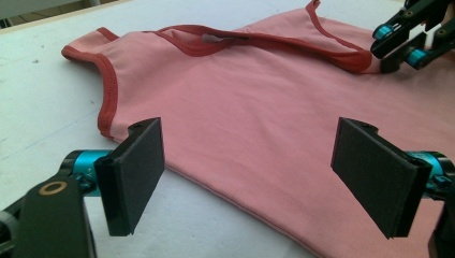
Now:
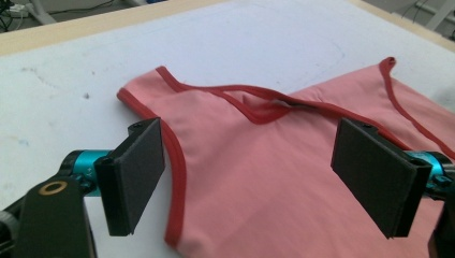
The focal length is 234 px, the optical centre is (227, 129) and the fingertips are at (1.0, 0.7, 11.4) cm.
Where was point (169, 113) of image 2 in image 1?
[107, 54]
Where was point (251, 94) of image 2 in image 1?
[181, 30]
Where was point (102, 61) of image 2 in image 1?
[51, 39]
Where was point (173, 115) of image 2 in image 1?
[111, 54]
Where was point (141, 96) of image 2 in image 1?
[83, 48]
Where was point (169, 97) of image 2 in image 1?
[108, 44]
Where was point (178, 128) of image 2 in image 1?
[115, 61]
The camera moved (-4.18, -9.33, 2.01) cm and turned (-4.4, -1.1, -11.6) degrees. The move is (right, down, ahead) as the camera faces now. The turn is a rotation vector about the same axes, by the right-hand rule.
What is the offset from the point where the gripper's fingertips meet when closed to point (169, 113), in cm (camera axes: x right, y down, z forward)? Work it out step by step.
Same point in image 1: (107, 54)
Lens distortion: small
With the camera's turn undone = (107, 54) rotated by (4.4, 1.1, 11.6) degrees = (129, 12)
Disparity in y = 12 - 113 = -101 px
Pixels from centre = 12 - 129 = -117 px
Depth = (focal length · move down - pixels from centre · move ahead) / disparity = (234 · (-9.33) - (-117) · 2.01) / (-101) = (-2183.22 - (-235.17)) / (-101) = -1948.05 / (-101) = 19.3 cm
Right of the camera = (x - centre x) · depth / focal length = (169 - 227) · 19.3 / 234 = -4.8 cm
Down from the camera = (y - centre y) · depth / focal length = (113 - 129) · 19.3 / 234 = -1.3 cm
Offset = (right, down, depth) - fingertips = (-4.8, -1.3, 19.3) - (1.0, 0.7, 11.4) = (-5.8, -2.0, 7.9) cm
Would the fingertips close on that exact spot? no
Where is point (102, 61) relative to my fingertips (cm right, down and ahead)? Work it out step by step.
Same point in image 1: (51, 39)
Lens distortion: small
With the camera's turn undone = (51, 39) rotated by (4.4, 1.1, 11.6) degrees = (75, -15)
Disparity in y = -15 - 61 = -76 px
Pixels from centre = -15 - 129 = -144 px
Depth = (focal length · move down - pixels from centre · move ahead) / disparity = (234 · (-9.33) - (-144) · 2.01) / (-76) = (-2183.22 - (-289.44)) / (-76) = -1893.78 / (-76) = 24.9 cm
Right of the camera ≈ -13.5 cm
Down from the camera ≈ -7.2 cm
Offset = (right, down, depth) - fingertips = (-13.5, -7.2, 24.9) - (1.0, 0.7, 11.4) = (-14.5, -7.9, 13.5) cm
Would the fingertips close on that exact spot? no
